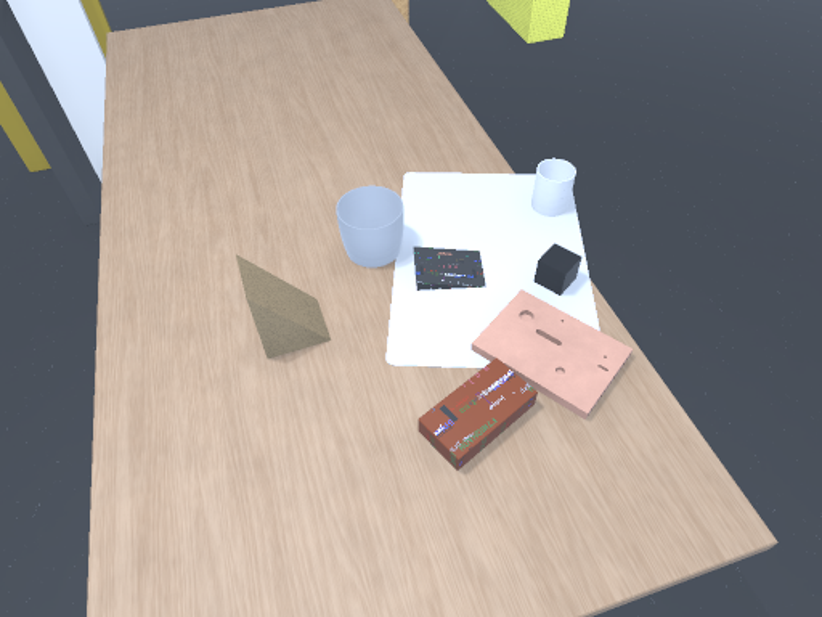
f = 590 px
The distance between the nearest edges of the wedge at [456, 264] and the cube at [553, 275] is 0.087 metres.
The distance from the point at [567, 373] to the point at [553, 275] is 0.190 metres.
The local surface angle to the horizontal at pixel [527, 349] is 0°.
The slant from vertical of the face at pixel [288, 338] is 0°.
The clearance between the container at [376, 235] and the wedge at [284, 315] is 0.105 metres.
